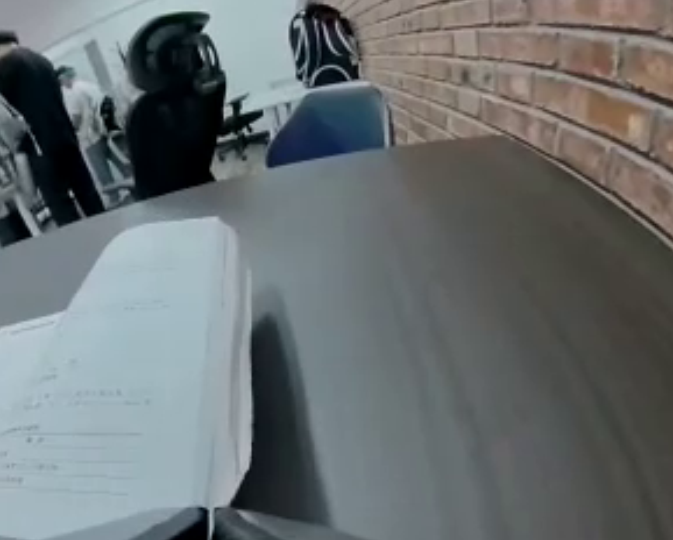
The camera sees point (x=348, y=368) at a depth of 229 mm.
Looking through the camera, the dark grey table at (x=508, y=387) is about 209 mm away.
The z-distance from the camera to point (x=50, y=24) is 3439 mm.
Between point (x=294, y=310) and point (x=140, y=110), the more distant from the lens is point (x=140, y=110).
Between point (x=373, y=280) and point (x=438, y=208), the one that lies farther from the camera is point (x=438, y=208).
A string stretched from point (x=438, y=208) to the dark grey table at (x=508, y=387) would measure 251 mm.
